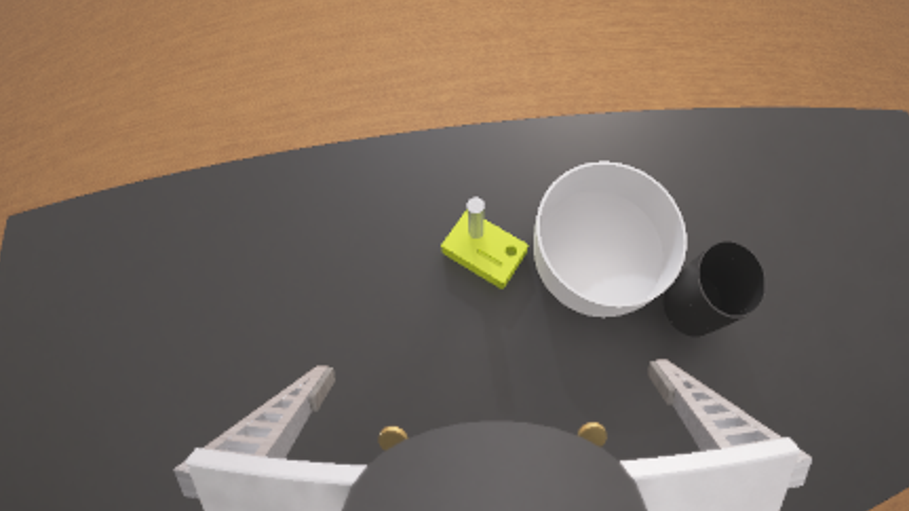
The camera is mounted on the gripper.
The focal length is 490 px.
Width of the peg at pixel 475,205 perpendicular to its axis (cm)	1.5 centimetres
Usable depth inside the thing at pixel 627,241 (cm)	5.2 centimetres
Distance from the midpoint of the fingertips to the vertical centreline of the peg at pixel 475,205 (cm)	16.7 centimetres
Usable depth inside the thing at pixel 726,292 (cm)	8.7 centimetres
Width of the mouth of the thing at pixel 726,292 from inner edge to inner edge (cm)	6.8 centimetres
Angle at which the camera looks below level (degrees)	70 deg
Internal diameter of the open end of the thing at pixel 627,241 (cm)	13.9 centimetres
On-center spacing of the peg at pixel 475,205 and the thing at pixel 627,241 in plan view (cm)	12.7 centimetres
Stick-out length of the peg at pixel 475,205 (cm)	5.9 centimetres
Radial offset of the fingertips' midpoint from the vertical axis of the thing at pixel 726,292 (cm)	23.7 centimetres
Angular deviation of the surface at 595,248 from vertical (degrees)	90 deg
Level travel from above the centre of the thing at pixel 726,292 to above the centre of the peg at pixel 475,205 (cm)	23.4 centimetres
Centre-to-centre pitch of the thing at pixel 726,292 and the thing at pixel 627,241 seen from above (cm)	11.3 centimetres
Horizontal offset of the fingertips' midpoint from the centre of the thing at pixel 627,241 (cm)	19.7 centimetres
